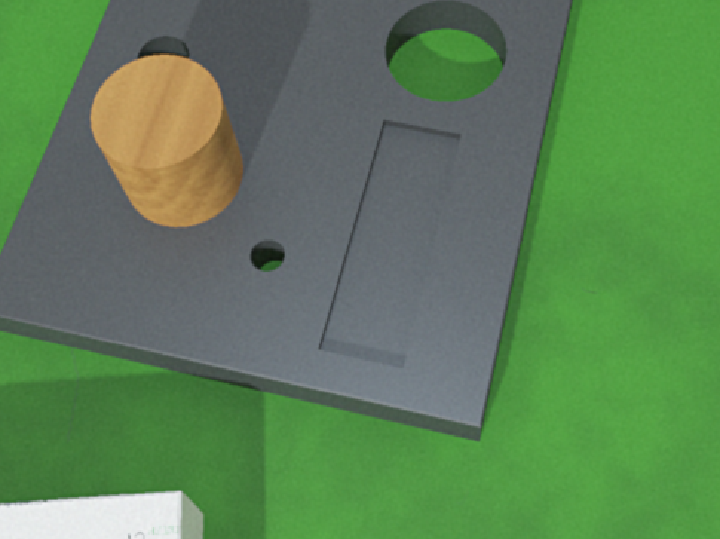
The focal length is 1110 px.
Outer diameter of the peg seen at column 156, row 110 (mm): 35 millimeters
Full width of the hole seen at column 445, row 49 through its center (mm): 37 millimeters
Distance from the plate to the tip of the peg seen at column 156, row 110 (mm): 35 millimeters
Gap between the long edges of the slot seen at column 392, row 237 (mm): 24 millimeters
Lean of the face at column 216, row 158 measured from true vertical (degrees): 0°
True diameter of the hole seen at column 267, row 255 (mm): 10 millimeters
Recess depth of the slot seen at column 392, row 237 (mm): 3 millimeters
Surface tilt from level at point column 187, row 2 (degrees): 0°
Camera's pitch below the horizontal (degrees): 67°
